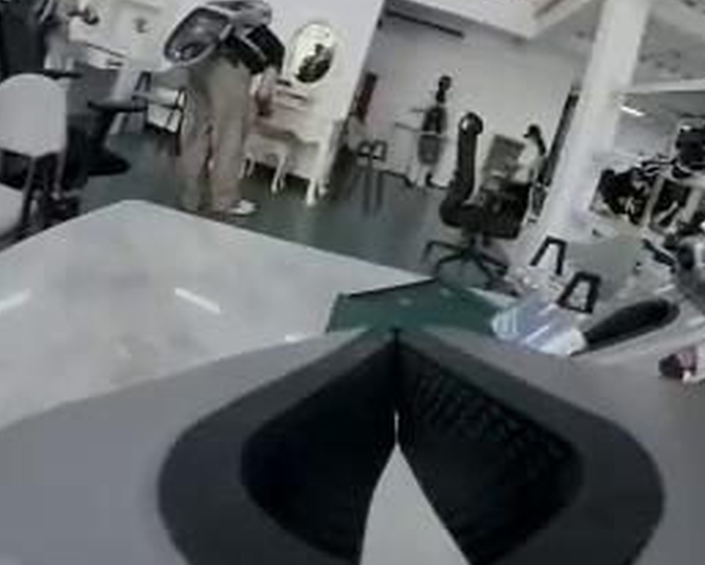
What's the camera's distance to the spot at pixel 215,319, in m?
Maybe 0.616 m.
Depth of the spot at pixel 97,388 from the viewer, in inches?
16.9 in, roughly.
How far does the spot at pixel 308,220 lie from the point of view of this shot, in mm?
Around 3476 mm.
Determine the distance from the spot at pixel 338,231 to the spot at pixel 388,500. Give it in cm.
Straight line: 310.1 cm.
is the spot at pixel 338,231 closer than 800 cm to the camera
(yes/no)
yes
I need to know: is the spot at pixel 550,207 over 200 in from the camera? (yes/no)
no
